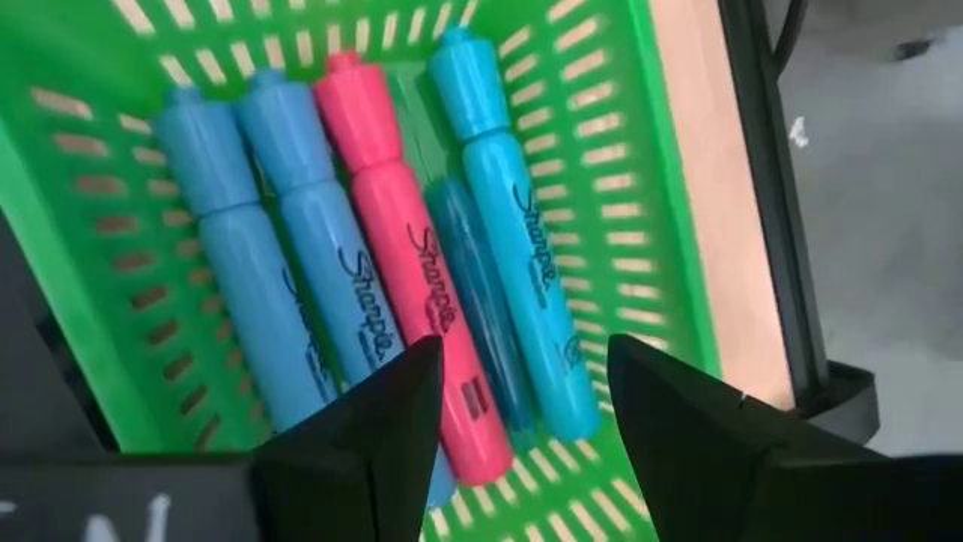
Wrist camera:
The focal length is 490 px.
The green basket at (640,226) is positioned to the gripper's right.
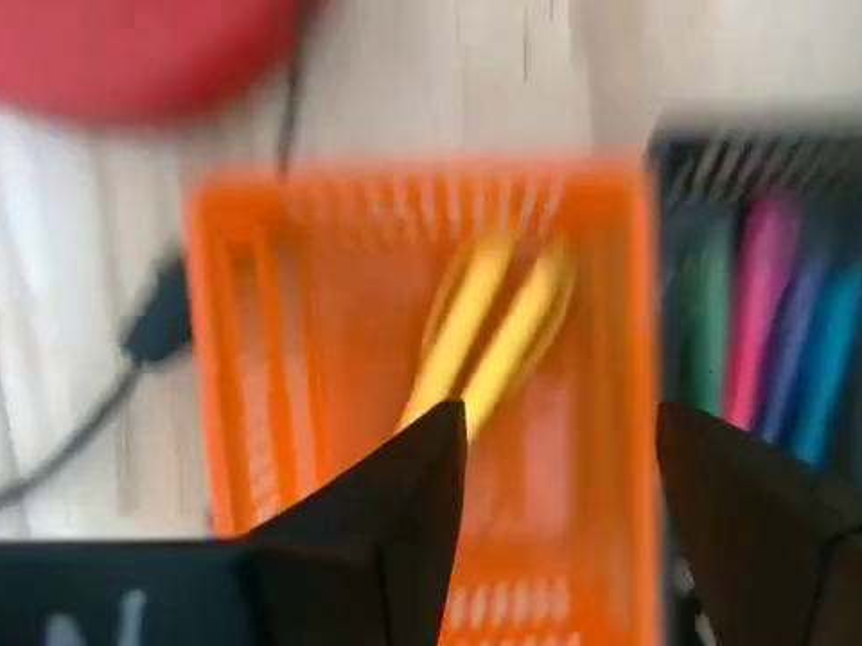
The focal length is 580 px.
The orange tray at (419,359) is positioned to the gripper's left.
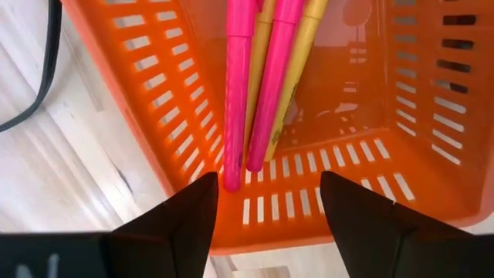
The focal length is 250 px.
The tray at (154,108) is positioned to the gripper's left.
